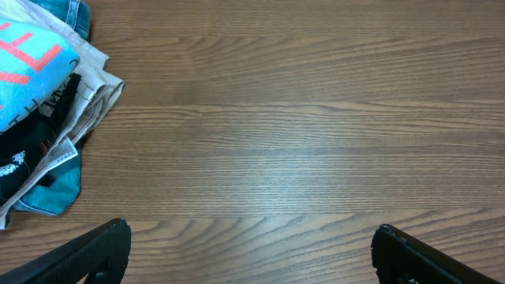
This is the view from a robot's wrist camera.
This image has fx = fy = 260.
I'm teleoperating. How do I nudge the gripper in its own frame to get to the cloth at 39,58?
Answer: left by 18.9 cm, up by 4.0 cm, forward by 16.4 cm
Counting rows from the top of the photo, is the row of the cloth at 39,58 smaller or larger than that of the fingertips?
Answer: smaller
